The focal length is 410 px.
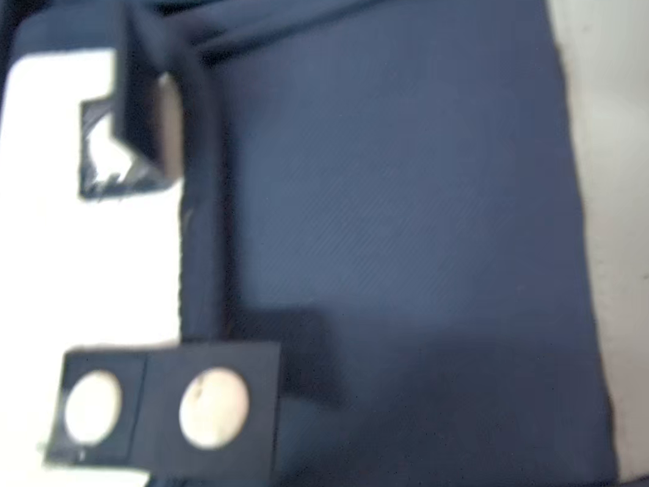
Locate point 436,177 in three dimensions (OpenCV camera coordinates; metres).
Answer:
(0.029, -0.016, 0.103)

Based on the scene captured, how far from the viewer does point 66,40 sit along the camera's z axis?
0.12 m

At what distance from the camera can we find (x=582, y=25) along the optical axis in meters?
0.10

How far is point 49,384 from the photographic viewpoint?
0.10m

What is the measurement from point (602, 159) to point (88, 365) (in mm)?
129

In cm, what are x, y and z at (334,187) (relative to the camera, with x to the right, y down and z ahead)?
(0.4, -1.3, 10.9)

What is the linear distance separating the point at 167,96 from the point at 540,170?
0.314 ft

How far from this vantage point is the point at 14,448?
103 mm

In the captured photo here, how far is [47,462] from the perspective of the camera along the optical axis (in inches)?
3.91

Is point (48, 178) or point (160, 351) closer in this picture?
point (160, 351)

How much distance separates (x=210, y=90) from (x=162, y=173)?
29 millimetres

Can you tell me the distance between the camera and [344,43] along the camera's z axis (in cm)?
11.7

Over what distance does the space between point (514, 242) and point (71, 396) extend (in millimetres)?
106

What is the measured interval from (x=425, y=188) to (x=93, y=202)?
8.2 cm

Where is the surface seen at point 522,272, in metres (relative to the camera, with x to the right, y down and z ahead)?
(0.049, 0.007, 0.094)

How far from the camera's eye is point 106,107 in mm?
117

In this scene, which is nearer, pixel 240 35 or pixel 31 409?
pixel 31 409

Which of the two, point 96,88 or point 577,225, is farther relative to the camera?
point 96,88

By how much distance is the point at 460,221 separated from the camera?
9.9cm

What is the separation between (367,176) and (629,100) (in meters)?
0.07

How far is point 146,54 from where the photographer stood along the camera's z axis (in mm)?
115
